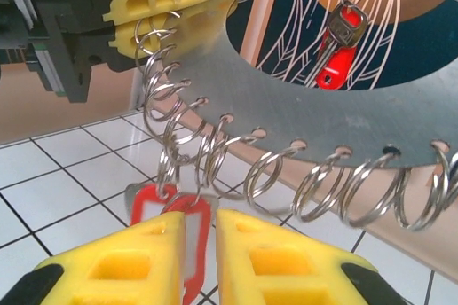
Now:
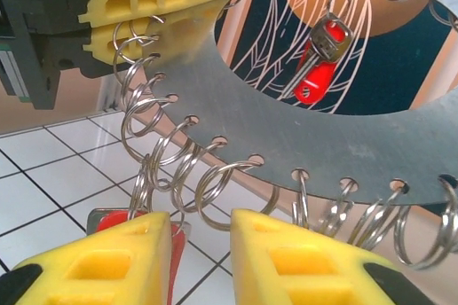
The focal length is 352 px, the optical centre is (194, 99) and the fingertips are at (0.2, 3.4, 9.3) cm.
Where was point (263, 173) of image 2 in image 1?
[265, 144]
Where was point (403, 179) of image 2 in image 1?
[395, 145]
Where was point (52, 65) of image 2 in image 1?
[83, 61]
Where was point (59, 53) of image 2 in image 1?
[89, 50]
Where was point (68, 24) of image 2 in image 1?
[94, 23]
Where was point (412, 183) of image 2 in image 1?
[403, 148]
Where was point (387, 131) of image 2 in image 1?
[383, 103]
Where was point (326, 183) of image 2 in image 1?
[322, 151]
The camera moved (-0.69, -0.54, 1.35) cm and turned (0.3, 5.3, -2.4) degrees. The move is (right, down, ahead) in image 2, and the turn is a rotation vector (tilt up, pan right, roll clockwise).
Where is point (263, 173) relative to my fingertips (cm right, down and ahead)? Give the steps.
Match in image 1: (265, 144)
Lens distortion: small
Corrected for the turn = (265, 144) rotated by (-0.3, -5.3, 2.4) degrees = (230, 147)
Parallax in x = 230 − 263 = -33 px
Pixels from centre = 230 − 194 = 36 px
Depth = (focal length × move right − pixels from centre × move ahead) / parallax = (352 × (-0.69) − 36 × 1.35) / (-33) = (-242.88 − 48.6) / (-33) = -291.48 / (-33) = 8.8 cm
Right of the camera = (x − centre x) × depth / focal length = (263 − 194) × 8.8 / 352 = 1.7 cm
Down from the camera = (y − centre y) × depth / focal length = (173 − 99) × 8.8 / 352 = 1.9 cm
From the fingertips = (right, down, depth) − fingertips = (1.7, 1.9, 8.8) − (0.2, 3.4, 9.3) = (1.5, -1.5, -0.5) cm
Is that point where the fingertips would close? maybe
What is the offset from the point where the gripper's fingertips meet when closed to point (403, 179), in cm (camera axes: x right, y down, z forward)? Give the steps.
Match in image 1: (395, 145)
Lens distortion: small
Corrected for the turn = (395, 145) rotated by (-0.3, -5.3, 2.4) degrees = (352, 152)
Parallax in x = 352 − 403 = -51 px
Pixels from centre = 352 − 194 = 158 px
Depth = (focal length × move right − pixels from centre × move ahead) / parallax = (352 × (-0.69) − 158 × 1.35) / (-51) = (-242.88 − 213.3) / (-51) = -456.18 / (-51) = 8.9 cm
Right of the camera = (x − centre x) × depth / focal length = (403 − 194) × 8.9 / 352 = 5.3 cm
Down from the camera = (y − centre y) × depth / focal length = (179 − 99) × 8.9 / 352 = 2.0 cm
From the fingertips = (right, down, depth) − fingertips = (5.3, 2.0, 8.9) − (0.2, 3.4, 9.3) = (5.1, -1.4, -0.4) cm
Is that point where the fingertips would close? no
